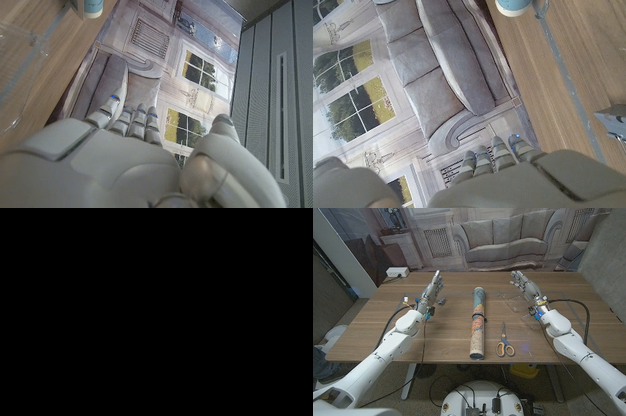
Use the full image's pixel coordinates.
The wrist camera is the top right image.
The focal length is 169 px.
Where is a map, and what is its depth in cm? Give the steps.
Location: (514, 0)
Endpoints: (495, 2), (532, 2)
Size in pixels = 532 − 495 = 37 px
Physical size ≈ 5.8 cm
Depth = focal length × physical size ÷ size in pixels = 169 × 5.8 ÷ 37 = 26.5 cm
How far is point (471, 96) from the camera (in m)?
0.59
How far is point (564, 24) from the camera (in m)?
0.23
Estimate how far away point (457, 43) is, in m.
0.60
